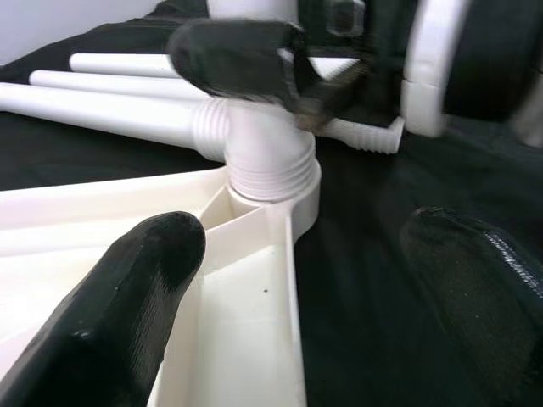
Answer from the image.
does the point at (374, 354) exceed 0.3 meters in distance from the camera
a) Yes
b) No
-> b
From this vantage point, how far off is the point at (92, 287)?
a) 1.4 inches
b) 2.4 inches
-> b
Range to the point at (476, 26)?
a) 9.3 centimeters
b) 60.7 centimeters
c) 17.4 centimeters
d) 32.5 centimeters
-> a
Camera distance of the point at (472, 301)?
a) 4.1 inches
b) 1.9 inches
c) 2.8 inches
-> c
